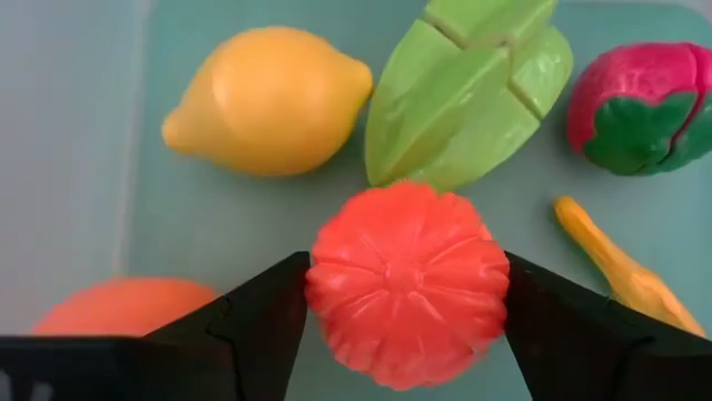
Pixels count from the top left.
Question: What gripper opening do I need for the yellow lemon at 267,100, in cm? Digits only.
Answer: 4.5

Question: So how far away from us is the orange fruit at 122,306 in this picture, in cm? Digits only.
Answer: 7.6

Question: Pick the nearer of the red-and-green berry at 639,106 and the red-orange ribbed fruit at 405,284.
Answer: red-orange ribbed fruit

